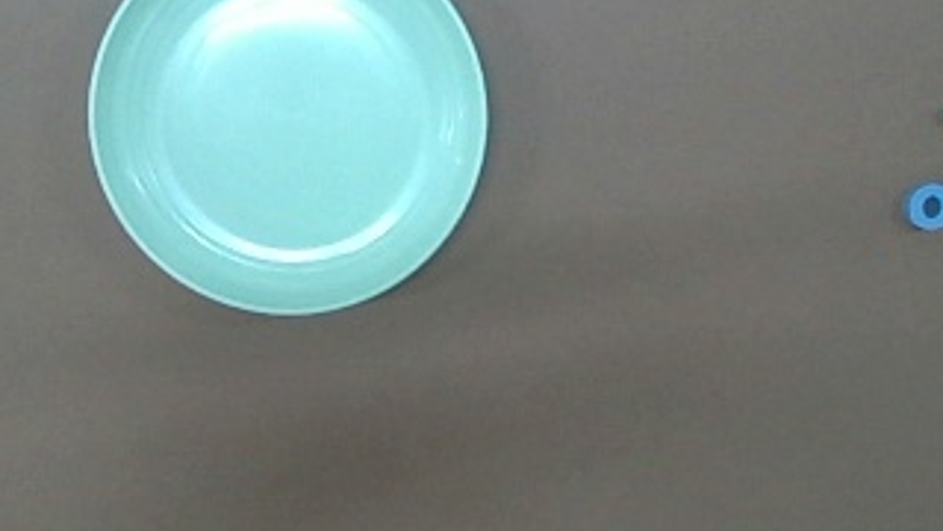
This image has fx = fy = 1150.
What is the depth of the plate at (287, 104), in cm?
57.1
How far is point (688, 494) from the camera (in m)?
0.62
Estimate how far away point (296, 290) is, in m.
0.58
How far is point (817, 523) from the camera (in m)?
0.62
